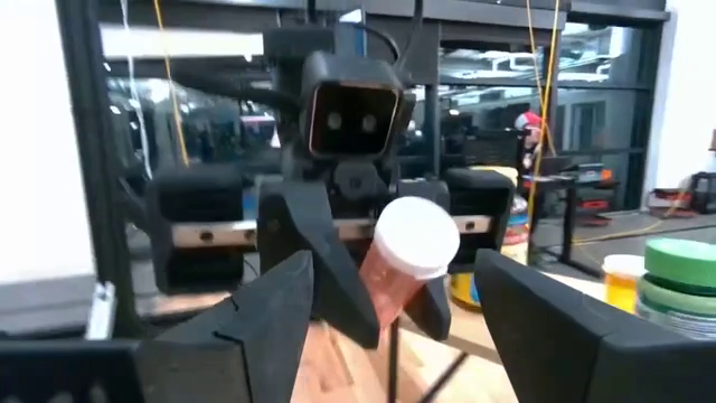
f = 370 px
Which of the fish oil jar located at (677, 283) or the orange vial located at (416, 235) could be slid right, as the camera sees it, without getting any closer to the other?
the fish oil jar

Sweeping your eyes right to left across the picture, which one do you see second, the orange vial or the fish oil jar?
the orange vial

